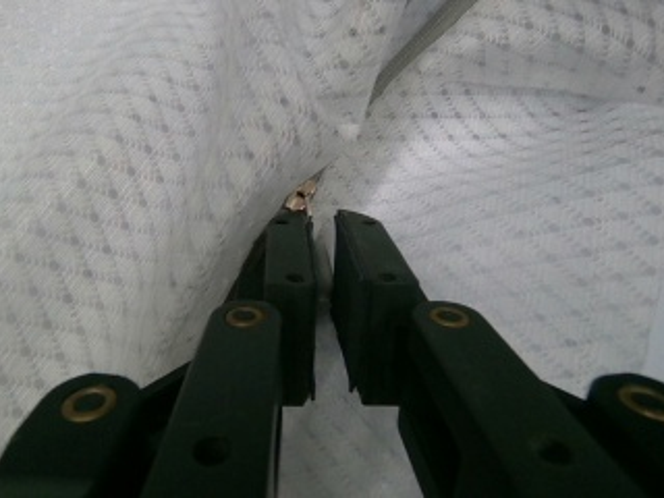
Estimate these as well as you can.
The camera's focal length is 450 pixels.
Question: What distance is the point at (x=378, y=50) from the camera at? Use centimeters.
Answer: 11.0 centimeters

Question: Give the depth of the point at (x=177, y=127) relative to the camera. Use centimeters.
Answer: 11.7 centimeters

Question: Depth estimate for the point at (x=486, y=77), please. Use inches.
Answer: 4.7 inches

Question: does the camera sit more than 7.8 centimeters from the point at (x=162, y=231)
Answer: Yep

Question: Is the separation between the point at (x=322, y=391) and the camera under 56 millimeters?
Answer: Nope

